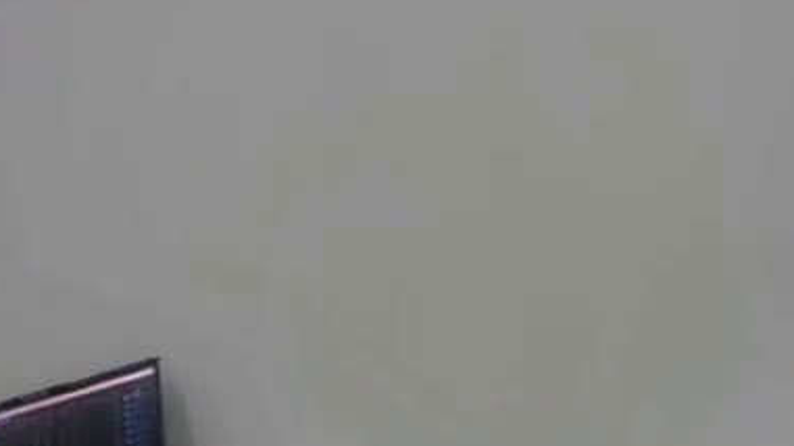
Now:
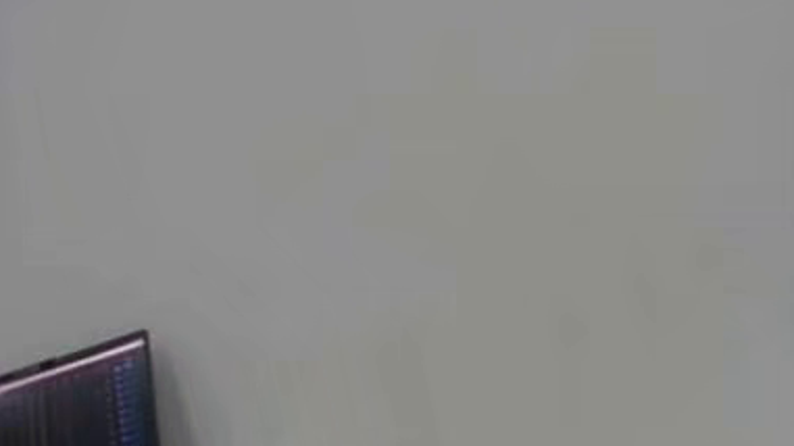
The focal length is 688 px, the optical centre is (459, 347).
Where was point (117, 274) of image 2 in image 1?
[130, 301]
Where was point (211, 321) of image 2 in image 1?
[223, 351]
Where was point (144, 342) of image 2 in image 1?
[155, 370]
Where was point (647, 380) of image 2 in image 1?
[664, 423]
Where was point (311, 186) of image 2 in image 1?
[328, 219]
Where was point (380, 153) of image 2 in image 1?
[398, 187]
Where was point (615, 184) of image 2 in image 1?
[635, 224]
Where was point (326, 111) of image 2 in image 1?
[345, 145]
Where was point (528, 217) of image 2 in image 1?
[546, 255]
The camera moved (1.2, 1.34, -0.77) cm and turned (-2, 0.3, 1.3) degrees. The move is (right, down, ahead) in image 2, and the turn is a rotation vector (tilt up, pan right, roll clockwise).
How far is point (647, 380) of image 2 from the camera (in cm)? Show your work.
Match in image 1: (664, 423)
Lens distortion: small
Without the rotation = (664, 423) rotated by (2, -0.3, -1.3) degrees = (661, 394)
Parallax in x = 661 − 647 = 14 px
Pixels from centre = 661 − 459 = 202 px
Depth = (focal length × move right − pixels from centre × move ahead) ÷ parallax = (688 × 1.2 − 202 × (-0.77)) ÷ 14 = (825.6 − (-155.54)) ÷ 14 = 981.14 ÷ 14 = 70.1 cm
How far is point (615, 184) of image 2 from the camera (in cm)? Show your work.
Match in image 1: (635, 224)
Lens distortion: small
Without the rotation = (635, 224) rotated by (2, -0.3, -1.3) degrees = (629, 195)
Parallax in x = 629 − 615 = 14 px
Pixels from centre = 629 − 459 = 170 px
Depth = (focal length × move right − pixels from centre × move ahead) ÷ parallax = (688 × 1.2 − 170 × (-0.77)) ÷ 14 = (825.6 − (-130.9)) ÷ 14 = 956.5 ÷ 14 = 68.3 cm
